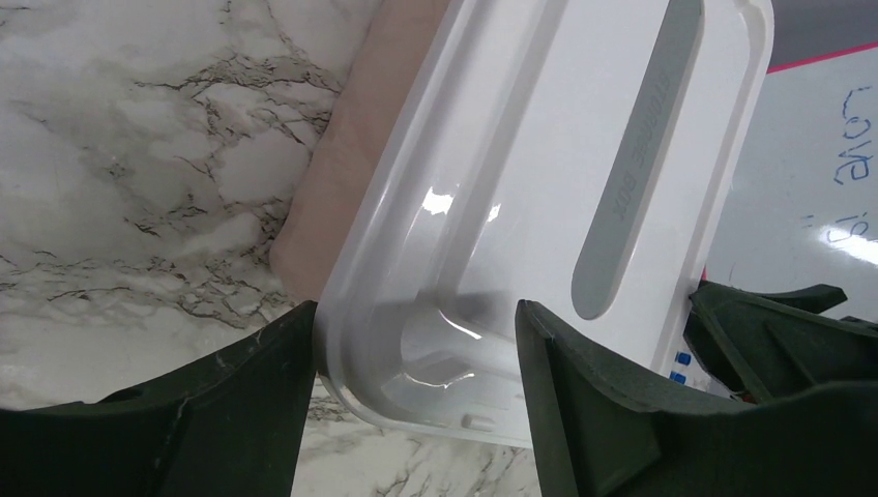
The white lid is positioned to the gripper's right.
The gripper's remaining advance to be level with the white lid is 3.5 centimeters.
